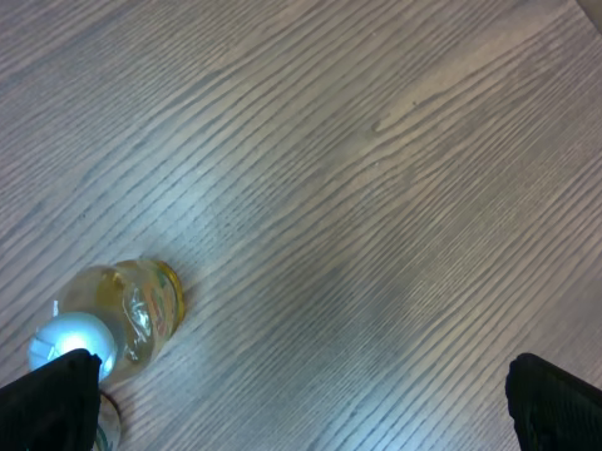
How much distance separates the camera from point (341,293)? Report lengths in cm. ~34.1 centimetres.
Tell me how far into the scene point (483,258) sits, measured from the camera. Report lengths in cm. ~36.3 centimetres.
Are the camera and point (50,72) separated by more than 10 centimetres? Yes.
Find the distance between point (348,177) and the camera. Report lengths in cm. ~34.7 centimetres.
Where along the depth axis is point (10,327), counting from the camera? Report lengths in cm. ~30.2 centimetres.
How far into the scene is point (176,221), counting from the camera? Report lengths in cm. ~32.4 centimetres.
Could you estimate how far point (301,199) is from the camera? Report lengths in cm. ~34.0 centimetres.
